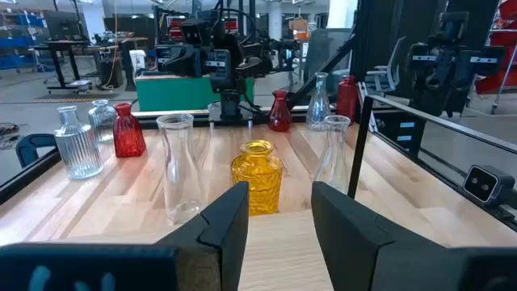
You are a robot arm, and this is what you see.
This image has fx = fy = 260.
The span of the red vase at 128,137 along its longest direction is 0.113 m.
In this photo, of the amber vase at 257,166 and the red vase at 128,137, the one closer to the camera is the amber vase.
In the real scene, the amber vase at 257,166 and the red vase at 128,137 are separated by 0.352 m, point to point.
